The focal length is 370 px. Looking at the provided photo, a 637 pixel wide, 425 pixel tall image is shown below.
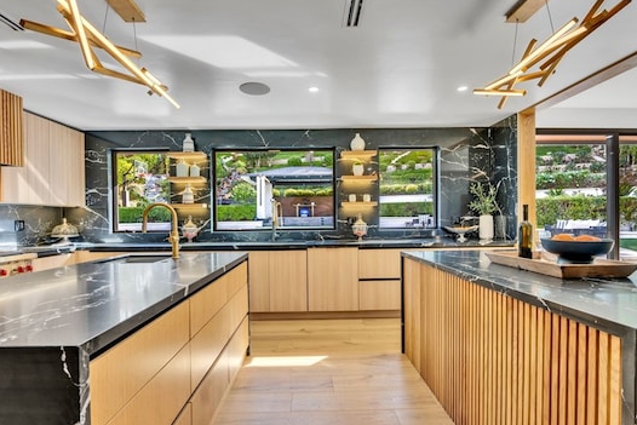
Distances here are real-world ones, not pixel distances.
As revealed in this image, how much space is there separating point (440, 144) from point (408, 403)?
3622mm

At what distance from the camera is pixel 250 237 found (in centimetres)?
497

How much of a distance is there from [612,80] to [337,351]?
3589 mm

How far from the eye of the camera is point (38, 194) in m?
4.04

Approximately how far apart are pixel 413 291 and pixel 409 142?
2678 mm

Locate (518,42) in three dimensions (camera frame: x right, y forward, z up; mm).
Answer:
(1344, 2527, 1134)

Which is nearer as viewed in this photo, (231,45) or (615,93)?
(231,45)

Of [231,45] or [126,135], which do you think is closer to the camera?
[231,45]

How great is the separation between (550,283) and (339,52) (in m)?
2.01

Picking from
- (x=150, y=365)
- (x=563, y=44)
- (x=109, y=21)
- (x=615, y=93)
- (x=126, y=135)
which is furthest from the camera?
(x=126, y=135)

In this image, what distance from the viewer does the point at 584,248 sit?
157 centimetres

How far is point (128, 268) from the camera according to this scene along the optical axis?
2194 mm

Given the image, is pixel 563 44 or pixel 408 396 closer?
pixel 563 44

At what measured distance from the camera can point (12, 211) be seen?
13.5 ft

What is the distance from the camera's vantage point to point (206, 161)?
4.97 m

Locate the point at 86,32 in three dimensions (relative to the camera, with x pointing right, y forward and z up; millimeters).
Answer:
(-1080, 1758, 839)

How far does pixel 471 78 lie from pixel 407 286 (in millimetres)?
1843

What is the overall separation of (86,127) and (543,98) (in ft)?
17.3

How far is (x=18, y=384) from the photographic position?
845 mm

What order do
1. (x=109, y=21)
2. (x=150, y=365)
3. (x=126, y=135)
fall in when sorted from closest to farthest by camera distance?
(x=150, y=365)
(x=109, y=21)
(x=126, y=135)

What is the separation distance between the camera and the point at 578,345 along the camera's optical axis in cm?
109

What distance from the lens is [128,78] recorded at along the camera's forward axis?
2.07 metres

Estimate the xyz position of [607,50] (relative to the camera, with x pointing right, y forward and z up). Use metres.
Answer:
(2.03, 2.64, 1.14)
